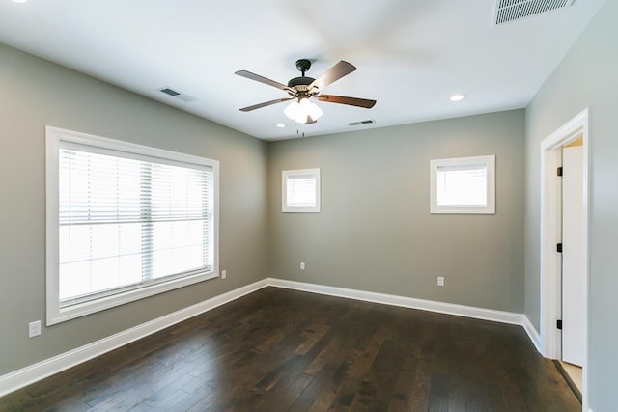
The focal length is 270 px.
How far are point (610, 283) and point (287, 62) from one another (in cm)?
278

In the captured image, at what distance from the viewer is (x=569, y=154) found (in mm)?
2566

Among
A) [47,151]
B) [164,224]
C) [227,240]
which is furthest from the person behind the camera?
[227,240]

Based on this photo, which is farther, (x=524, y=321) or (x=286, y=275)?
(x=286, y=275)

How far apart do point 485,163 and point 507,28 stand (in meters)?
2.13

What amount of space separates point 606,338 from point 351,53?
2618mm

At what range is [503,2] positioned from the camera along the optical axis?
1.67 metres

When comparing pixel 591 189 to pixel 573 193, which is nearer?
pixel 591 189

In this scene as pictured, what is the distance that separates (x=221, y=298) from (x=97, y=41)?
3.49 meters

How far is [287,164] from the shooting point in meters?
5.16

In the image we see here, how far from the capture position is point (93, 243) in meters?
2.76

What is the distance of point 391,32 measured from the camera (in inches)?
78.6

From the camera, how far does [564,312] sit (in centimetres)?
260

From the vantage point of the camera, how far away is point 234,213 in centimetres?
453

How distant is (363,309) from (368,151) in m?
2.50

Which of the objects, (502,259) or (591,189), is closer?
(591,189)

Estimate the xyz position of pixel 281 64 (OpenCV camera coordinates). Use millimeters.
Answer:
(-253, -1307, 2469)

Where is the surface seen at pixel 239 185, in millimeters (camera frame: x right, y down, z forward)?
(-1199, -352, 4656)

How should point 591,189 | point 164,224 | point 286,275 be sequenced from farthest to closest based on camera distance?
point 286,275, point 164,224, point 591,189

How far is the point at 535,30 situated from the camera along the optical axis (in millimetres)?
1949

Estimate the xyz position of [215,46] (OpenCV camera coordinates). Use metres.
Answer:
(-0.77, -1.31, 2.20)

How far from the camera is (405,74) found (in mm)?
2654

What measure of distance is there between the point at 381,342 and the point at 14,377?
3.35 m
